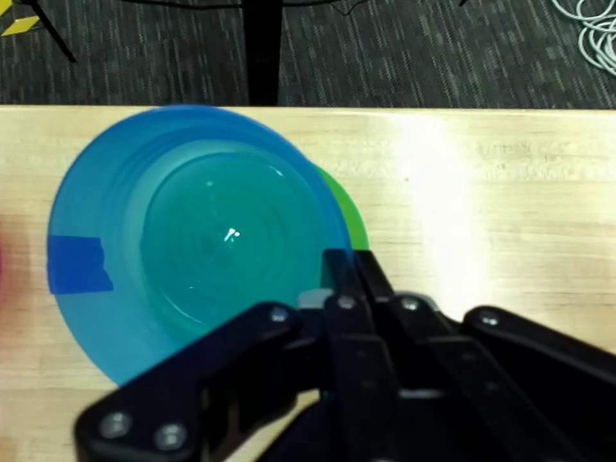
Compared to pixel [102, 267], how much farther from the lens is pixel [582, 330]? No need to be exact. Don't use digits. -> eleven centimetres
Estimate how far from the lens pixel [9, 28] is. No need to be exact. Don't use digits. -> one hundred thirty-five centimetres
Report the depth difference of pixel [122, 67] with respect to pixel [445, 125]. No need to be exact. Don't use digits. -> one hundred one centimetres
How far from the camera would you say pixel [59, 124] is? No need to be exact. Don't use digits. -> thirty centimetres
